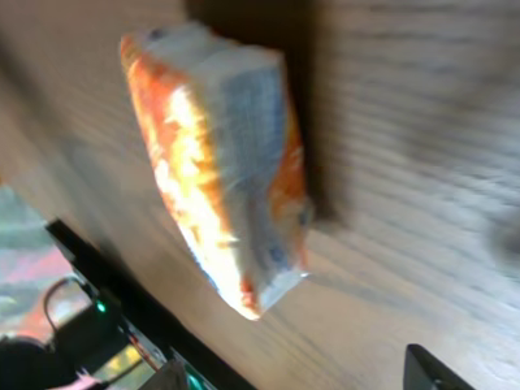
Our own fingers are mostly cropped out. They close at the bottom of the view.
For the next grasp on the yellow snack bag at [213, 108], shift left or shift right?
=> Hmm, left.
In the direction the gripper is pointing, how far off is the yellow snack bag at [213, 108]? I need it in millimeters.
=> The yellow snack bag at [213, 108]: 15 millimeters.
